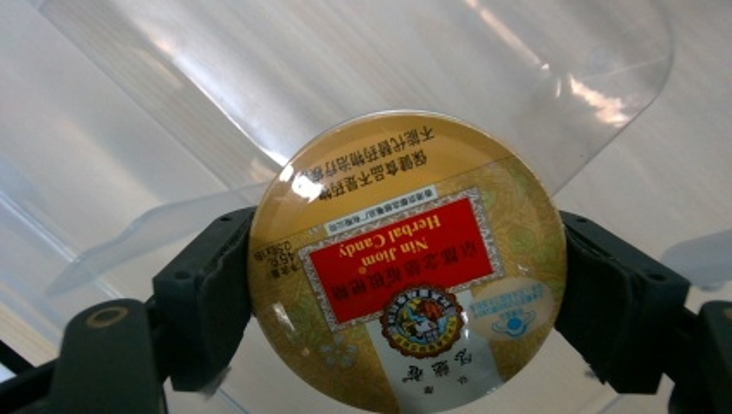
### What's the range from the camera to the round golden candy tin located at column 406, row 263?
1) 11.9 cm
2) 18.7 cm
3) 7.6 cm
3

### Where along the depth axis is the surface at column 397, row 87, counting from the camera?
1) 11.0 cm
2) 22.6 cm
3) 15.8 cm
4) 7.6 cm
3

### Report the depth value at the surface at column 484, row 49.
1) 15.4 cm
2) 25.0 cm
1

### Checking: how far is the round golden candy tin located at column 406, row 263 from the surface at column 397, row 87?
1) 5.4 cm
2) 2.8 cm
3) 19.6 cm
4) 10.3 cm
4

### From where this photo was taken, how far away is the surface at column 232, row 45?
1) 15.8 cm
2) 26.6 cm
1

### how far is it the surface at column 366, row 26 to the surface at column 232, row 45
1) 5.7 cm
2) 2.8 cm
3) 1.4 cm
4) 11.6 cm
1

